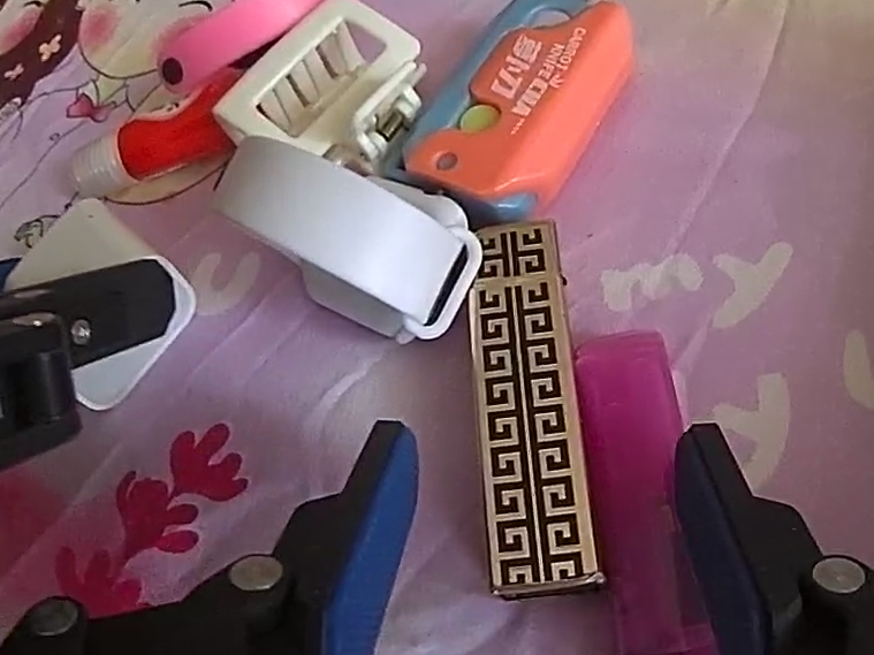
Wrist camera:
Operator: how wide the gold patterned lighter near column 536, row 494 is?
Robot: 1.9 centimeters
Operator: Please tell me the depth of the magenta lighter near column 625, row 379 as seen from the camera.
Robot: 14.1 centimeters
